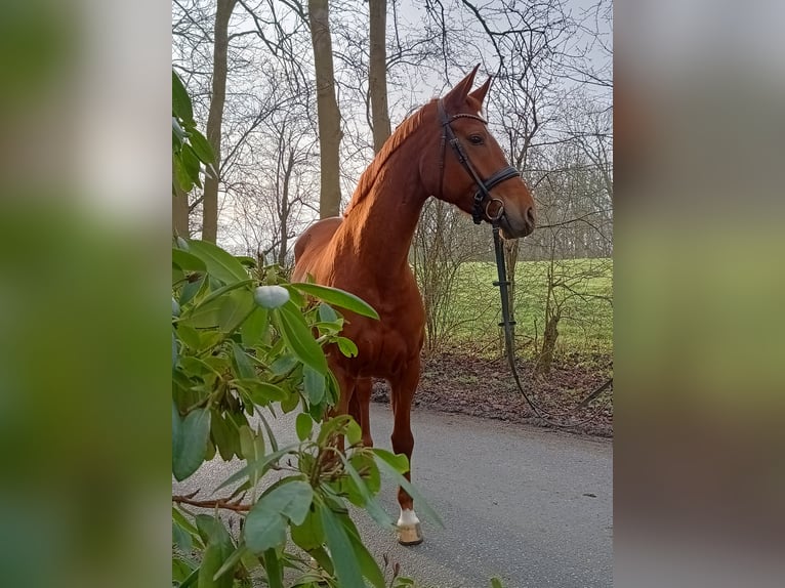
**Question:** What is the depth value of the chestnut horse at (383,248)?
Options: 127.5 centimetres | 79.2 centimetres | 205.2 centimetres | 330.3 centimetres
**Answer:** 330.3 centimetres

